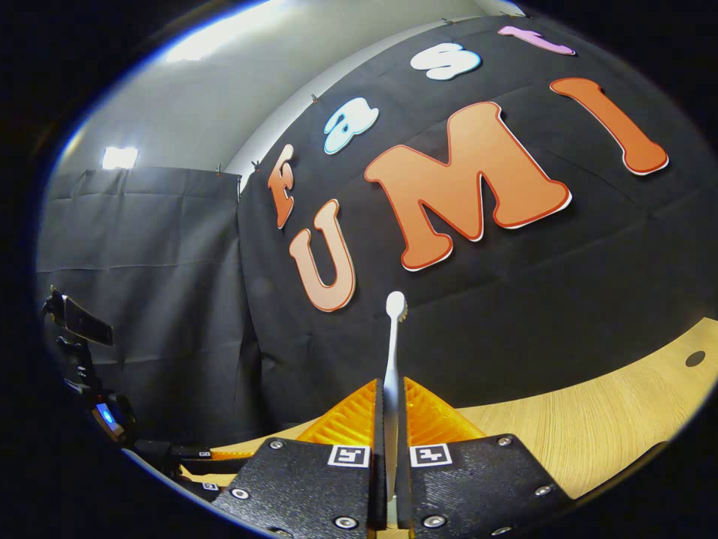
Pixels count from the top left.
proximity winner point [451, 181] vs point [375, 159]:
Point [451, 181].
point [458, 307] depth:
430 millimeters.
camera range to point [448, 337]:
445 millimeters.
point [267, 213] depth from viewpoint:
995 millimeters.
